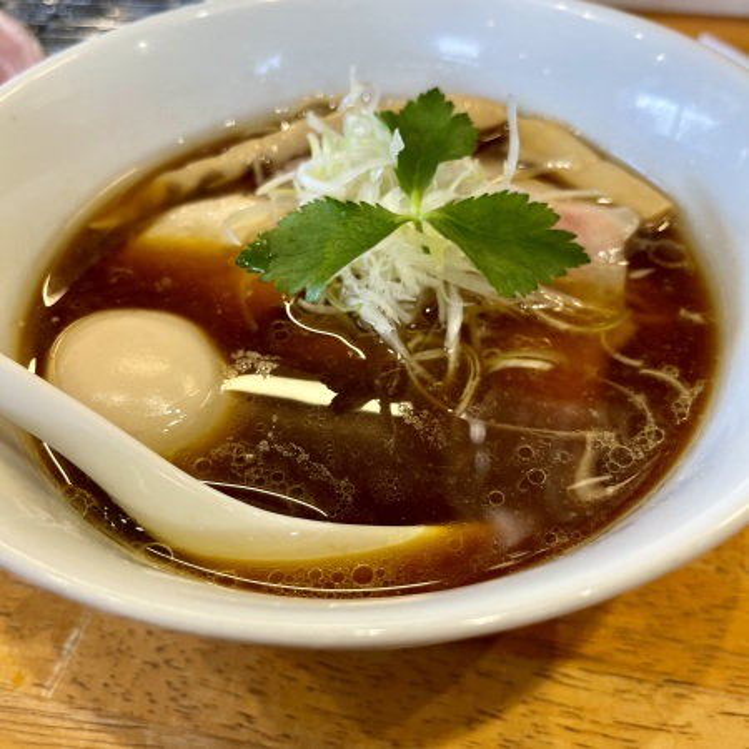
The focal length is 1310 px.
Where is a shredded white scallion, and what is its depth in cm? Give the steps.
Position in the image: (406, 248)
Endpoints: (340, 105), (453, 365)
Span in pixels = √((453 − 340)² + (365 − 105)²) = 283 px
True span ≈ 7.1 cm
Distance from the camera = focal length × true span / span in pixels = 1310 × 7.1 / 283 = 32.9 cm
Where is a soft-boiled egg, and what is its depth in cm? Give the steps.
Position in the image: (143, 375)
Endpoints: (57, 338), (227, 410)
Span in pixels = √((227 − 57)² + (410 − 338)²) = 185 px
True span ≈ 4.3 cm
Distance from the camera = focal length × true span / span in pixels = 1310 × 4.3 / 185 = 30.4 cm
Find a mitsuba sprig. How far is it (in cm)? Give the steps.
Position in the image: (463, 222)
Endpoints: (240, 255), (550, 208)
Span in pixels = √((550 − 240)² + (255 − 208)²) = 314 px
True span ≈ 7.4 cm
Distance from the camera = focal length × true span / span in pixels = 1310 × 7.4 / 314 = 30.9 cm
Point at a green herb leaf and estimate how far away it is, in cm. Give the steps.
Position in the image: (317, 243)
Endpoints: (240, 267), (406, 217)
Span in pixels = √((406 − 240)² + (267 − 217)²) = 173 px
True span ≈ 4.1 cm
Distance from the camera = focal length × true span / span in pixels = 1310 × 4.1 / 173 = 31.0 cm
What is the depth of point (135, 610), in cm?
23.3
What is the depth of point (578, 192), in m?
0.359
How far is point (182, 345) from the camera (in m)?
0.316
